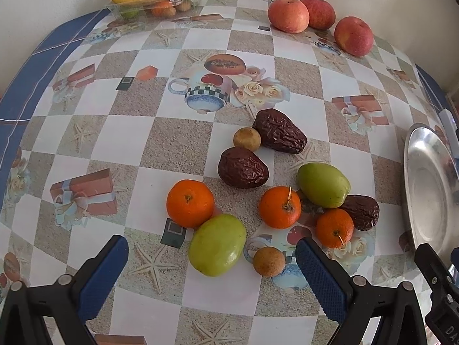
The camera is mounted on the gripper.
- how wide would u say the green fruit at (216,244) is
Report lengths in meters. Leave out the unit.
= 0.049
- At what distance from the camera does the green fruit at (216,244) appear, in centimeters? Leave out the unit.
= 13.9
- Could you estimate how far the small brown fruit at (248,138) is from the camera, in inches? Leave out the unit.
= 6.9
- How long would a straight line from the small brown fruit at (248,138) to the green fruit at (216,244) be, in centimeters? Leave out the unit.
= 9.6
